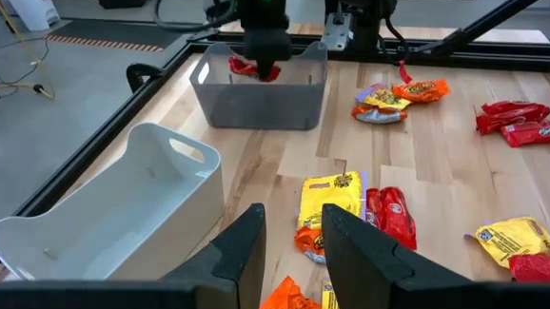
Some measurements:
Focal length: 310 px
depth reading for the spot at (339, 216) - 9.4 cm.
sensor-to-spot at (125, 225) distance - 35.8 cm.
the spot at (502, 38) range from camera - 63.2 cm.
